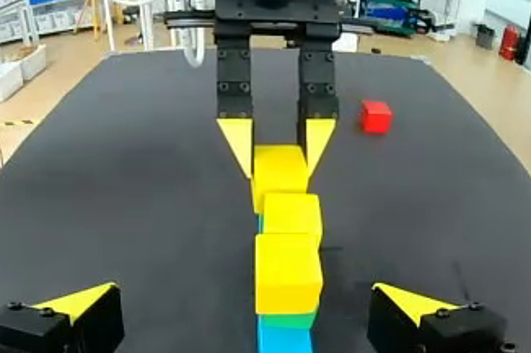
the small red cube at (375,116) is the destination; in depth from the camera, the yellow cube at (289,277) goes farther
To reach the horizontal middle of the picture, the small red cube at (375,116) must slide left.
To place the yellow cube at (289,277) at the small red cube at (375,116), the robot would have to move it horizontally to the right in the image.
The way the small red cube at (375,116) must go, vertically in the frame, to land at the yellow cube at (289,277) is down.
